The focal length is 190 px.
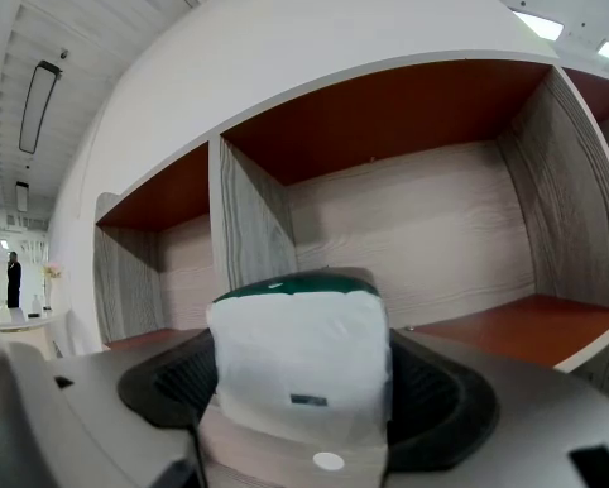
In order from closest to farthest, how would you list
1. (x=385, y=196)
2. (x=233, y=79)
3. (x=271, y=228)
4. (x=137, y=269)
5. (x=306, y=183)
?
(x=271, y=228) < (x=385, y=196) < (x=306, y=183) < (x=137, y=269) < (x=233, y=79)

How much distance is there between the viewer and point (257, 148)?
0.528ft

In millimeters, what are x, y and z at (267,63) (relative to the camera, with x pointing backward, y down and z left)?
(-301, -373, 74)

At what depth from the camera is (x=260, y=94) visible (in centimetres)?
29.5

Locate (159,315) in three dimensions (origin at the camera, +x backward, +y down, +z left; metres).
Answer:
(-0.314, 0.145, 0.288)

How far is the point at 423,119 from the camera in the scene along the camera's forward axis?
0.473 feet

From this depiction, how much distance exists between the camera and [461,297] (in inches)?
7.04

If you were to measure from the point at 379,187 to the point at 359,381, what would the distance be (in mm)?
205

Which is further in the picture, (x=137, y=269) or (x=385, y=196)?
(x=137, y=269)

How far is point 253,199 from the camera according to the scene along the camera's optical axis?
0.539 feet

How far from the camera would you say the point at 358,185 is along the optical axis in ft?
0.73

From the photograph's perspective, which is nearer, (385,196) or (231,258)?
(231,258)

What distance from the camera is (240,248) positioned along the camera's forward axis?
134mm

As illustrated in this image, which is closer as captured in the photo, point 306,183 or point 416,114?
point 416,114

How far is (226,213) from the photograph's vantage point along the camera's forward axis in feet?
0.41

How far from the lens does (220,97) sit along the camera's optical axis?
333 millimetres

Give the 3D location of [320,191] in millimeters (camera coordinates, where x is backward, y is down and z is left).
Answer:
(-239, -67, -20)

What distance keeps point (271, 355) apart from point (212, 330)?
0.03 meters

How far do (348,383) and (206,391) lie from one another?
60 mm

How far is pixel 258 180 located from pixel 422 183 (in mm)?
186

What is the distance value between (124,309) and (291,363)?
36.3 cm

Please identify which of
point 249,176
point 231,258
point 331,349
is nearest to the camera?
point 331,349
